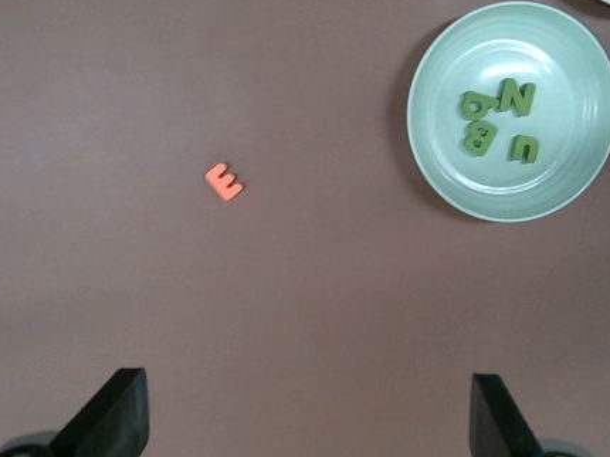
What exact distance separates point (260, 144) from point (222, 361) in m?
0.214

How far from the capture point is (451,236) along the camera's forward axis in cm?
52.8

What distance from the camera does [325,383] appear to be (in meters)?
0.558

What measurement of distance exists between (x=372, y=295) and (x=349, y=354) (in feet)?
0.208

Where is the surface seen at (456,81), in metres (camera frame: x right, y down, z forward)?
(0.140, -0.136, 0.492)

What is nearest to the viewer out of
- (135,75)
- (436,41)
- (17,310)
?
(436,41)

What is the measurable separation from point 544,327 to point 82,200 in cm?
46.4

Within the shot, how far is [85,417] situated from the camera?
0.439ft

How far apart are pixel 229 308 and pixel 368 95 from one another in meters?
0.241

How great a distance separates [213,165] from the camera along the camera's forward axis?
1.672ft

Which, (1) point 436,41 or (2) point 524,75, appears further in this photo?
(2) point 524,75

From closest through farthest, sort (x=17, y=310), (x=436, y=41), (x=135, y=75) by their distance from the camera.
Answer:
(x=436, y=41), (x=135, y=75), (x=17, y=310)

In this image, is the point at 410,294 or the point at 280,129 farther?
the point at 410,294

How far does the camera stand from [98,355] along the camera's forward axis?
1.794 feet

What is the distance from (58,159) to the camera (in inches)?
19.94

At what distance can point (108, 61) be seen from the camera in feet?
1.604

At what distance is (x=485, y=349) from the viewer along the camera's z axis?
0.553 meters

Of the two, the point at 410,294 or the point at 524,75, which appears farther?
the point at 410,294

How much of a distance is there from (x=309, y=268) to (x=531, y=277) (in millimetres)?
221

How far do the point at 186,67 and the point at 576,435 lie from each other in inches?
21.36

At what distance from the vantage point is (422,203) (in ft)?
1.708

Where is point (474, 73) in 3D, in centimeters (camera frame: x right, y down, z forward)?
(15.7, -14.4, 49.1)

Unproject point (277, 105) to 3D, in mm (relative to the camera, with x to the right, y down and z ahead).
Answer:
(-25, -112, 499)
